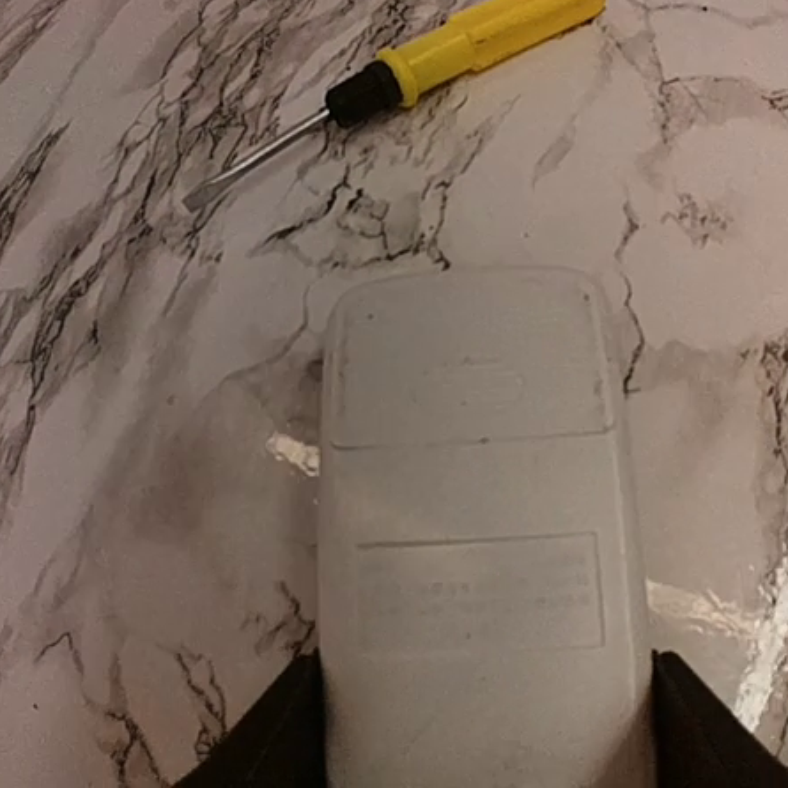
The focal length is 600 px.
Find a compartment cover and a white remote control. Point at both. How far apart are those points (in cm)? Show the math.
Compartment cover: at (468, 362), depth ≈ 10.3 cm
White remote control: at (475, 525), depth ≈ 9.2 cm
Gap in the image plane ≈ 2.6 cm
Depth gap = 10.3 − 9.2 = 1.1 cm
Total distance = √(gap in the image plane² + depth gap²) = √(2.6² + 1.1²) = 2.8 cm
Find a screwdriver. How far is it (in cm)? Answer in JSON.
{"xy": [455, 48], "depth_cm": 15.5}
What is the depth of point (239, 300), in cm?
14.6
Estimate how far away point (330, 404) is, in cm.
10.3
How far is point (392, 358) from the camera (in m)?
0.10
